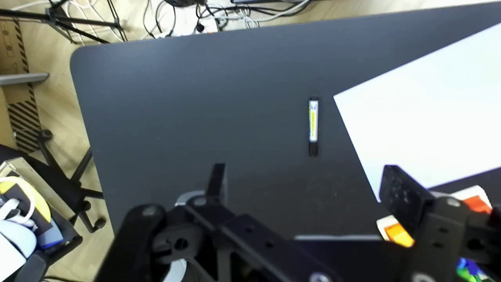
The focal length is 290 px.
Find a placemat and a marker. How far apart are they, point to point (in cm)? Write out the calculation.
Placemat: at (426, 109), depth ≈ 55.3 cm
Marker: at (313, 125), depth ≈ 58.9 cm
Difference in the image plane ≈ 21.2 cm
Depth difference = 58.9 - 55.3 = 3.6 cm
Total distance = √(difference in the image plane² + depth difference²) = √(21.2² + 3.6²) = 21.5 cm
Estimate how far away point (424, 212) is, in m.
0.120
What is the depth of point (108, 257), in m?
0.085
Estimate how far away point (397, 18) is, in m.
0.517
